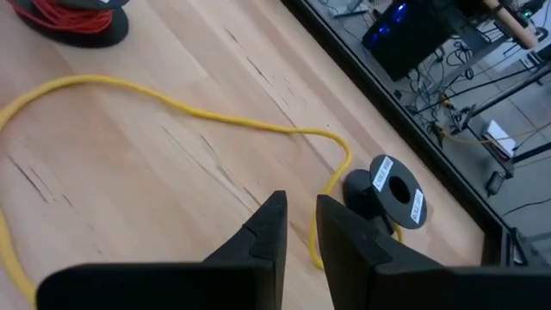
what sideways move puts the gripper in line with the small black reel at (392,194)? 0.083 metres right, approximately.
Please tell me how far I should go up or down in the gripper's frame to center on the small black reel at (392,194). The gripper should go 0.053 metres down.
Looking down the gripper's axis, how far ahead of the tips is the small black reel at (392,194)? Something like 0.106 metres.
